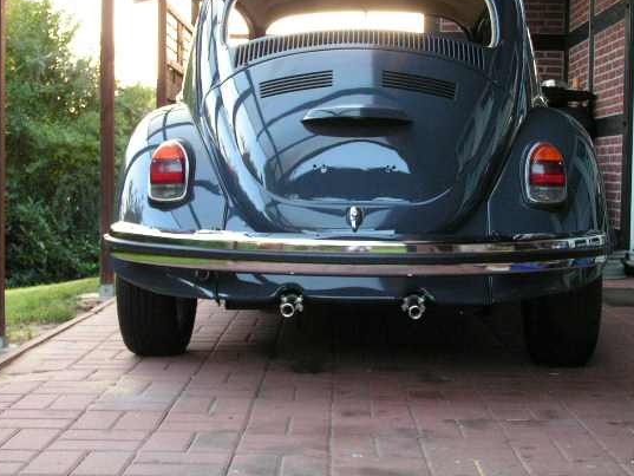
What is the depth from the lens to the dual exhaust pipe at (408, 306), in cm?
307.0
